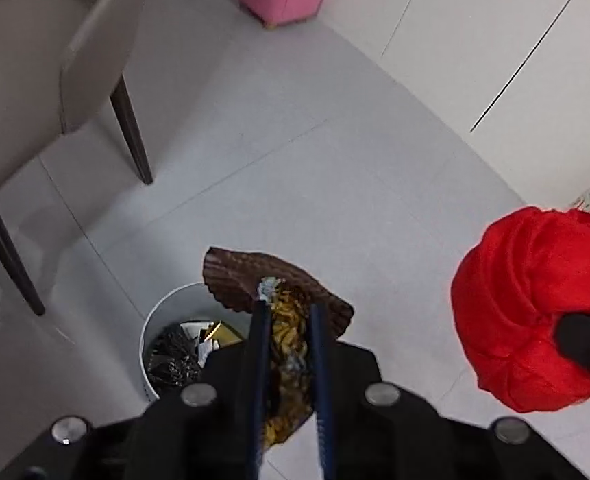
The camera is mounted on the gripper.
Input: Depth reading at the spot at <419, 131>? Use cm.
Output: 137.9cm
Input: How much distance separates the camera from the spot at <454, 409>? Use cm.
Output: 93.5cm
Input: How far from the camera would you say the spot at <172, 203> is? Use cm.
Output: 100.8cm
